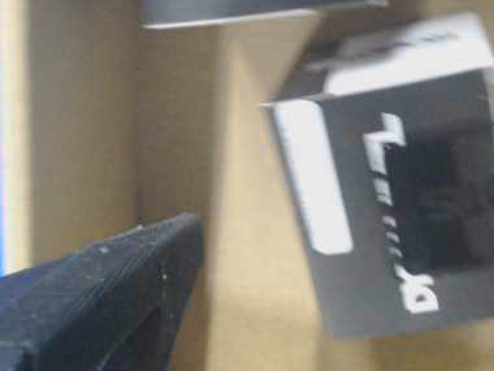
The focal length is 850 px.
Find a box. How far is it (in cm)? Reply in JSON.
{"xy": [390, 117], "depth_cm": 17.5}
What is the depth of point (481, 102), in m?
0.172
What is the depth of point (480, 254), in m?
0.184
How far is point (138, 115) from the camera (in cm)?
23.7
